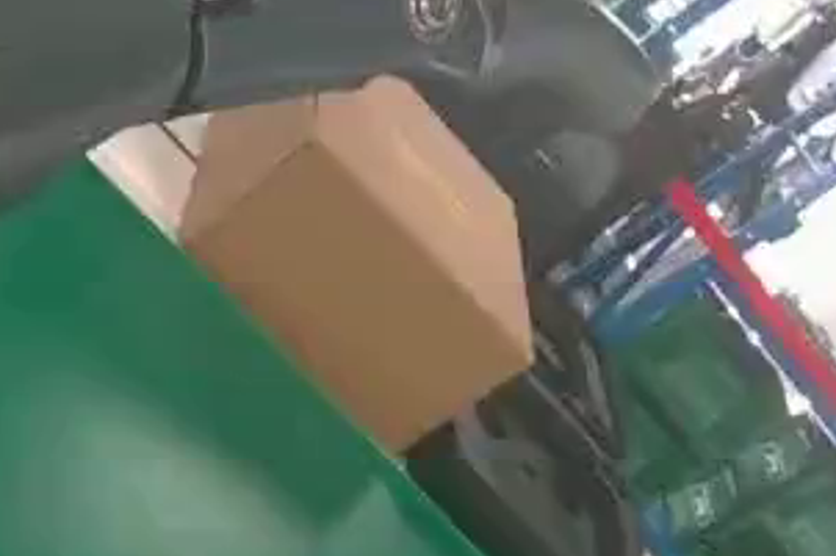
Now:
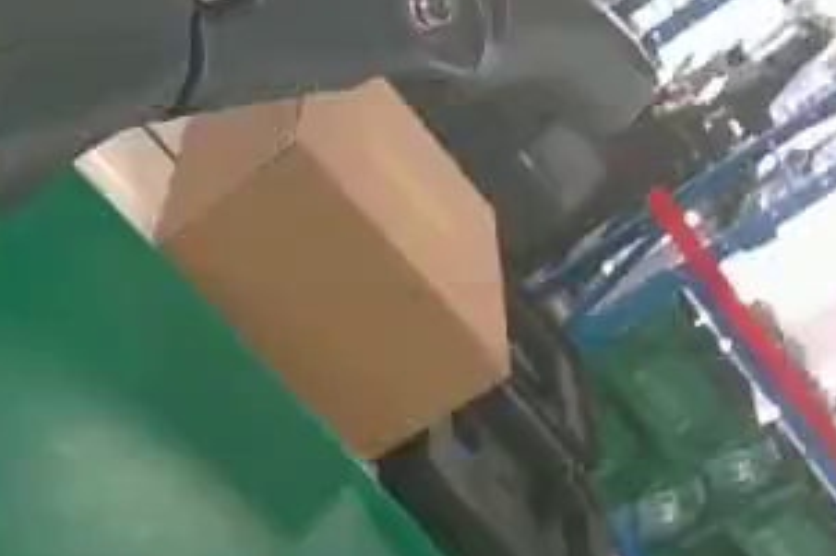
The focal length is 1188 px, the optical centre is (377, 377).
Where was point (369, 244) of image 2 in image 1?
[390, 237]
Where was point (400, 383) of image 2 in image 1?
[425, 377]
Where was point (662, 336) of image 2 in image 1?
[688, 329]
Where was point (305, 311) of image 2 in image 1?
[329, 305]
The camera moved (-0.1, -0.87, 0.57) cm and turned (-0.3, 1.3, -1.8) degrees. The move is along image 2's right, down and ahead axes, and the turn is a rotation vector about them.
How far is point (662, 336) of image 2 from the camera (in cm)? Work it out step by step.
In image 1: (688, 329)
Lens distortion: small
Without the rotation = (688, 329) rotated by (0.3, -1.3, 1.8) degrees = (661, 332)
Disparity in y = 332 − 336 = -4 px, too small to triangulate
Estimated depth ≈ 253.5 cm
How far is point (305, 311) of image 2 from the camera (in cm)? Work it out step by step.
In image 1: (329, 305)
Lens distortion: small
Without the rotation = (329, 305) rotated by (0.3, -1.3, 1.8) degrees = (304, 297)
Disparity in y = 297 − 311 = -14 px
Pixels from centre = 297 − 377 = -80 px
Depth = (focal length × move down − pixels from centre × move ahead) ÷ disparity = (1188 × (-0.87) − (-80) × 0.57) ÷ (-14) = (-1033.56 − (-45.6)) ÷ (-14) = -987.96 ÷ (-14) = 70.6 cm
